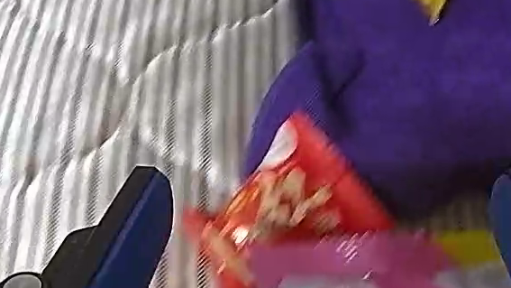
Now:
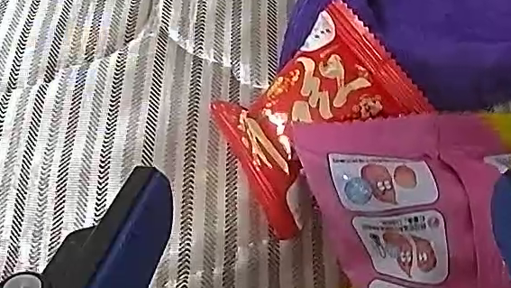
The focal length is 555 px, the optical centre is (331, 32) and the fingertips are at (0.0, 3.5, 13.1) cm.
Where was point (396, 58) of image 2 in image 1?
[356, 168]
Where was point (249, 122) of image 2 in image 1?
[214, 233]
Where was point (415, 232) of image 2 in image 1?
out of view
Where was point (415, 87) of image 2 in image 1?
[375, 197]
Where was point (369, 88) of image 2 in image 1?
[327, 203]
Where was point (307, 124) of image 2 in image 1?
[265, 244]
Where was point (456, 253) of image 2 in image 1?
out of view
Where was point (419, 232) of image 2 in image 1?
out of view
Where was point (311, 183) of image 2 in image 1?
out of view
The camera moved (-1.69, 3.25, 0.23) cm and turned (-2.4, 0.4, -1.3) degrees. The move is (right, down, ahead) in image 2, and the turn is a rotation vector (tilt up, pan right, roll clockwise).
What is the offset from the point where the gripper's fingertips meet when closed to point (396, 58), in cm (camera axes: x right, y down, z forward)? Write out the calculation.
Match in image 1: (356, 168)
Lens distortion: small
Corrected for the turn = (356, 168) rotated by (2.4, -0.4, 1.3) degrees = (349, 144)
Disparity in y = 144 − 58 = 86 px
Pixels from centre = 144 − 32 = 112 px
Depth = (focal length × move down − pixels from centre × move ahead) ÷ disparity = (555 × 3.25 − 112 × 0.23) ÷ 86 = (1803.75 − 25.76) ÷ 86 = 1777.99 ÷ 86 = 20.7 cm
Right of the camera = (x − centre x) × depth ÷ focal length = (396 − 331) × 20.7 ÷ 555 = 2.4 cm
Down from the camera = (y − centre y) × depth ÷ focal length = (58 − 32) × 20.7 ÷ 555 = 1.0 cm
Offset = (right, down, depth) − fingertips = (2.4, 1.0, 20.7) − (0.0, 3.5, 13.1) = (2.4, -2.5, 7.6) cm
Between the fingers? no
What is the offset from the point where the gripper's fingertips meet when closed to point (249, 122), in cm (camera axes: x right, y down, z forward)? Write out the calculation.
Match in image 1: (214, 233)
Lens distortion: too large to triangulate
Estimated depth ≈ 18.5 cm
Right of the camera = (x − centre x) × depth ÷ focal length = (249 − 331) × 18.5 ÷ 555 = -2.7 cm
Down from the camera = (y − centre y) × depth ÷ focal length = (122 − 32) × 18.5 ÷ 555 = 3.0 cm
Offset = (right, down, depth) − fingertips = (-2.7, 3.0, 18.5) − (0.0, 3.5, 13.1) = (-2.7, -0.5, 5.4) cm
Between the fingers? no
